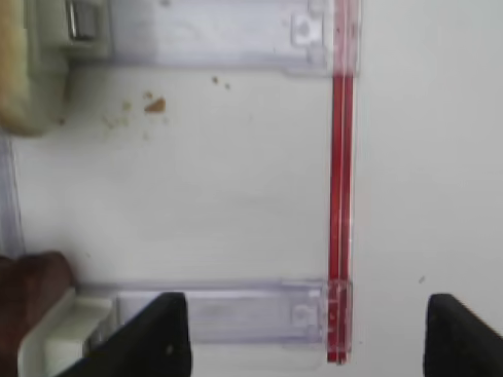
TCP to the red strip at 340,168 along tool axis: 13.9 cm
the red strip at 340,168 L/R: right
